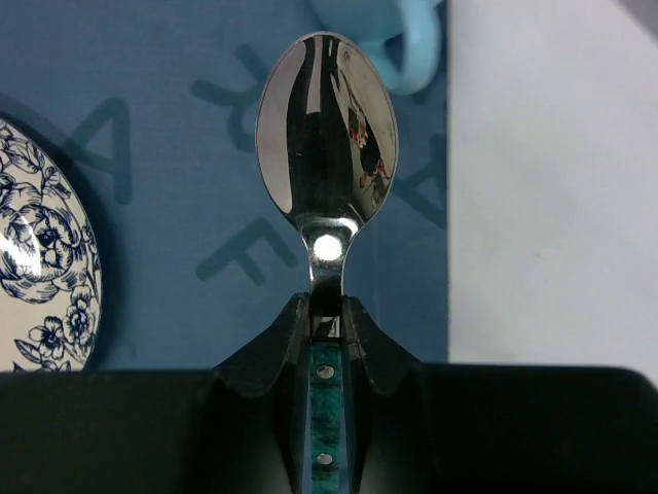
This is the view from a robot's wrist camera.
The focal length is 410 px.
From where the picture was taken, the spot at (400,208) is about 26.1 centimetres away.
From where the picture was taken, the spot at (517,147) is about 26.9 centimetres away.
From where the picture was taken, the spot at (215,406) is about 4.0 centimetres away.
From where the picture was taken, the spot at (103,383) is about 3.3 centimetres away.
From where the picture was taken, the spot at (245,471) is about 5.3 centimetres away.
From where the picture was taken, the spot at (520,230) is about 27.5 centimetres away.
